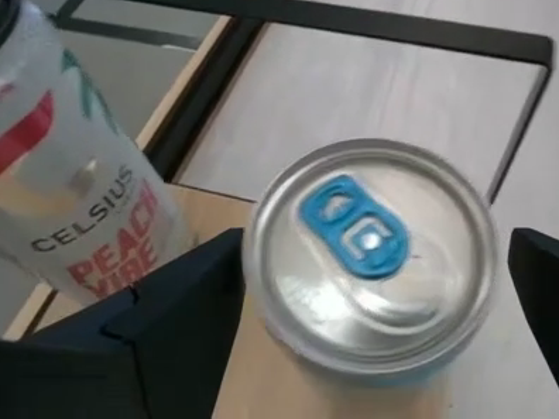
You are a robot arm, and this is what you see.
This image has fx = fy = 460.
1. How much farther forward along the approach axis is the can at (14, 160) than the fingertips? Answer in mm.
9 mm
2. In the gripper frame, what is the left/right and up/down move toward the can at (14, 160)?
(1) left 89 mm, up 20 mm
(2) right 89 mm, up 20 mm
1
